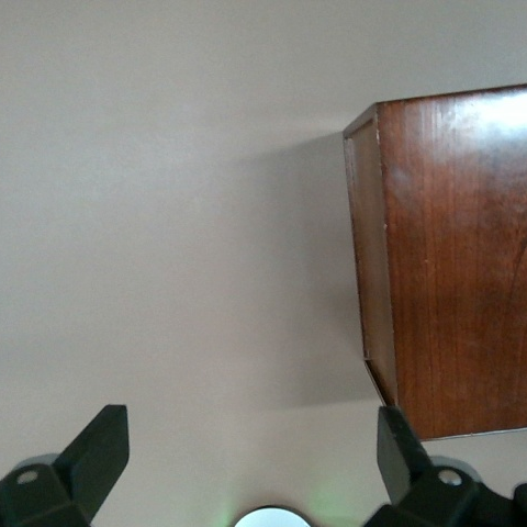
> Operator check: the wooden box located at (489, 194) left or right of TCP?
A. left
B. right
B.
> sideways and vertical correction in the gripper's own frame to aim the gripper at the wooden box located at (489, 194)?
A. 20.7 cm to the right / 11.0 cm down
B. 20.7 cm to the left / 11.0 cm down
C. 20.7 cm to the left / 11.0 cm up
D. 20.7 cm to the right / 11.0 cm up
D.
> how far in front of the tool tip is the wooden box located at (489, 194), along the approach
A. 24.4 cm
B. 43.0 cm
A.
